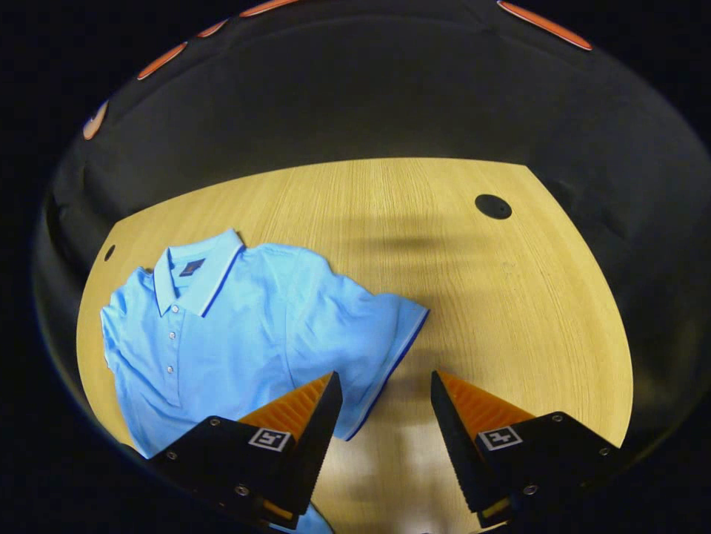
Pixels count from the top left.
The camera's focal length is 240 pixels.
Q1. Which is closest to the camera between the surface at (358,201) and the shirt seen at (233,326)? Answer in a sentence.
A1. That's the shirt seen at (233,326).

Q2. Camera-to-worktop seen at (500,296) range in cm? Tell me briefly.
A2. 19.4 cm, roughly.

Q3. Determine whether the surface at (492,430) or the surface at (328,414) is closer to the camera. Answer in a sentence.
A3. It's the surface at (492,430).

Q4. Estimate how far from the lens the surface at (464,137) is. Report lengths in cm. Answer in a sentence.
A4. I'd say 28.9 cm.

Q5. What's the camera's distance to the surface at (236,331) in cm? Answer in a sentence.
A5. The surface at (236,331) sits about 19.8 cm away.

